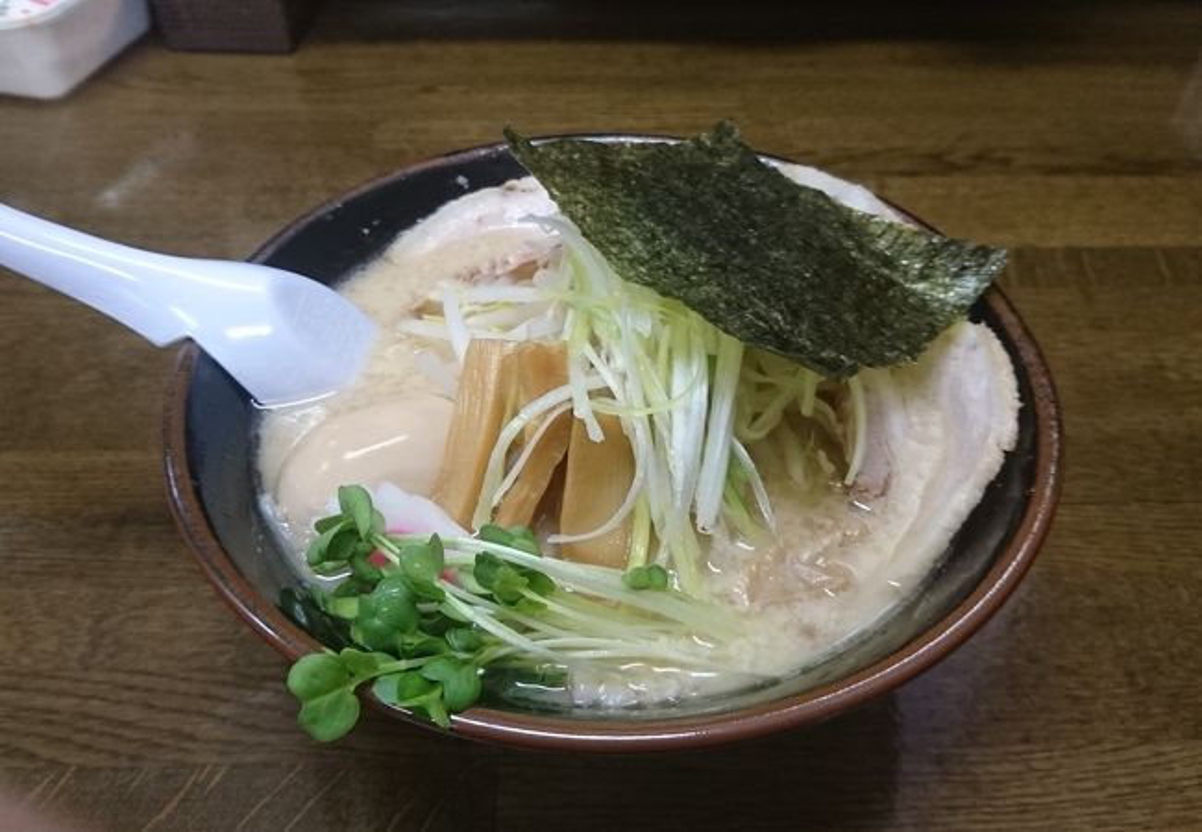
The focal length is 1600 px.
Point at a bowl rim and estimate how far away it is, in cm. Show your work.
Position in the image: (659, 725)
Edge pixels: (178, 526), (1014, 585)
Size in pixels = sqrt((1014 - 178)^2 + (585 - 526)^2) = 838 px
Physical size ≈ 18.6 cm
Distance from the camera = focal length * physical size / size in pixels = 1600 * 18.6 / 838 = 35.5 cm
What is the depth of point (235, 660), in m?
0.42
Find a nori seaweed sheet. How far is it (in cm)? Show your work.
Position in the image: (760, 248)
Edge pixels: (505, 134), (956, 318)
Size in pixels = sqrt((956 - 505)^2 + (318 - 134)^2) = 487 px
Physical size ≈ 12.5 cm
Distance from the camera = focal length * physical size / size in pixels = 1600 * 12.5 / 487 = 41.1 cm
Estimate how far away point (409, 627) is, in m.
0.36
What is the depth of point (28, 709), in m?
0.41
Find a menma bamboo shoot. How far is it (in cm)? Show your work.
Position in the image: (474, 426)
Edge pixels: (452, 516), (496, 341)
Size in pixels = sqrt((496 - 452)^2 + (516 - 341)^2) = 180 px
Physical size ≈ 4.6 cm
Distance from the camera = focal length * physical size / size in pixels = 1600 * 4.6 / 180 = 40.9 cm
